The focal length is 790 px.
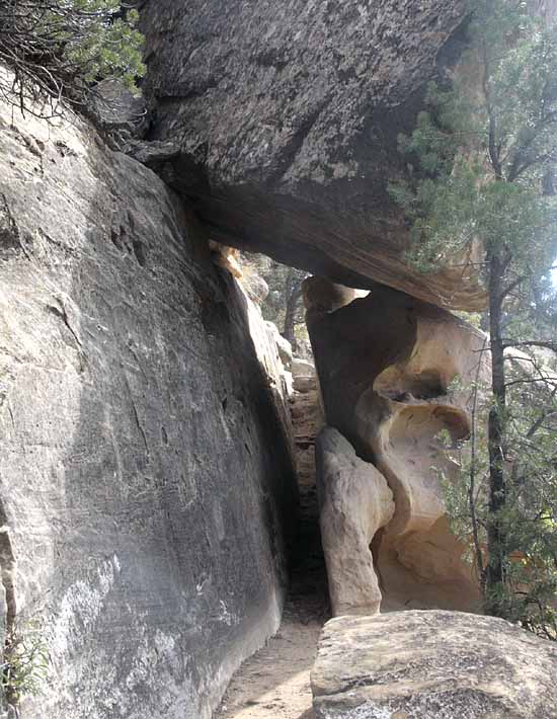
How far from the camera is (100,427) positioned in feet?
16.1

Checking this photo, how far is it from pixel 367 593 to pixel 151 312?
137 inches

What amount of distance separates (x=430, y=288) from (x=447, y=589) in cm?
391

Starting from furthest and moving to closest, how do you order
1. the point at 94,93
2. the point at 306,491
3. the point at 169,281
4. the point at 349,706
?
the point at 306,491, the point at 169,281, the point at 94,93, the point at 349,706

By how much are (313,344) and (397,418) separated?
1797 mm

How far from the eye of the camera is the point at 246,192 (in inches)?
297

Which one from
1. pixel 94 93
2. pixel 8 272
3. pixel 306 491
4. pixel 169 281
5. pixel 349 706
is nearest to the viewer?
pixel 349 706

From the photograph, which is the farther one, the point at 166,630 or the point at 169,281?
the point at 169,281

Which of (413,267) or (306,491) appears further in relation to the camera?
(306,491)

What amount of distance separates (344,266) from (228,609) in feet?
13.3

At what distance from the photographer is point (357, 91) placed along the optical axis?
6.80m

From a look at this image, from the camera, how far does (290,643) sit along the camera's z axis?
726 centimetres

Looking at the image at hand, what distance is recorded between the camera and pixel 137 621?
15.3 feet

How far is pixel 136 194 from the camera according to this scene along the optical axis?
22.2ft

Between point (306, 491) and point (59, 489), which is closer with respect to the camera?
point (59, 489)

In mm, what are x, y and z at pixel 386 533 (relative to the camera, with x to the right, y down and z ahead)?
(1254, 2020, 9219)

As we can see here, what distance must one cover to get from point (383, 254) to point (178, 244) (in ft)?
6.30

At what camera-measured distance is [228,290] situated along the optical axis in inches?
364

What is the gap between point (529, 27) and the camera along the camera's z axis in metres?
6.35

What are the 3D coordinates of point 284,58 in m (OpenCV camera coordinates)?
(0.05, -2.80, 7.38)

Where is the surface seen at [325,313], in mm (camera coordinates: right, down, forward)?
(634, -621, 10680)

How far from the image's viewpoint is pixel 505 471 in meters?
6.37

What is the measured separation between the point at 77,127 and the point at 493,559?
14.9 feet
